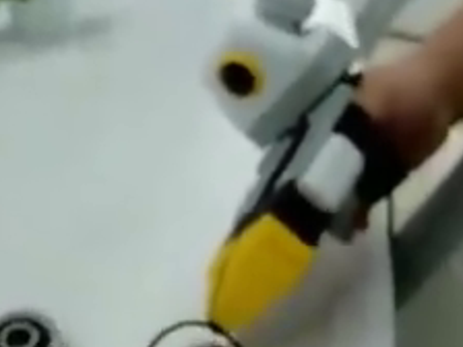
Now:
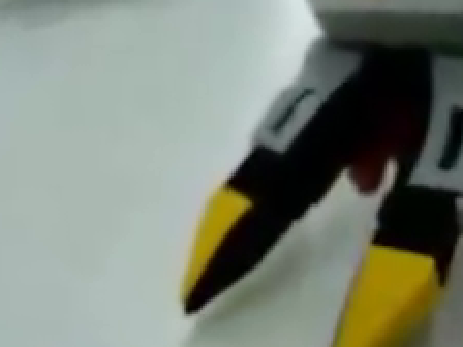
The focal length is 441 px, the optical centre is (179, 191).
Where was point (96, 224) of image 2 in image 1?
[3, 227]
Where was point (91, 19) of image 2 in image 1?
[37, 62]
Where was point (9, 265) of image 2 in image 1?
out of view
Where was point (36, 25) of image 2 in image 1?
out of view
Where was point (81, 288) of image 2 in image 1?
out of view
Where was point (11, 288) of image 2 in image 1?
out of view
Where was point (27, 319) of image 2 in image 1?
out of view
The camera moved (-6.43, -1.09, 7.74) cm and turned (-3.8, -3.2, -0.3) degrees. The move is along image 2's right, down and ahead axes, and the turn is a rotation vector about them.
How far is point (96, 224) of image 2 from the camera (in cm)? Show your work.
Same point in image 1: (3, 227)
Lens distortion: too large to triangulate
Depth by eye ≈ 21.8 cm
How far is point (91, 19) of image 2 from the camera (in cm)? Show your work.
Same point in image 1: (37, 62)
Lens distortion: too large to triangulate
Depth by eye ≈ 54.2 cm
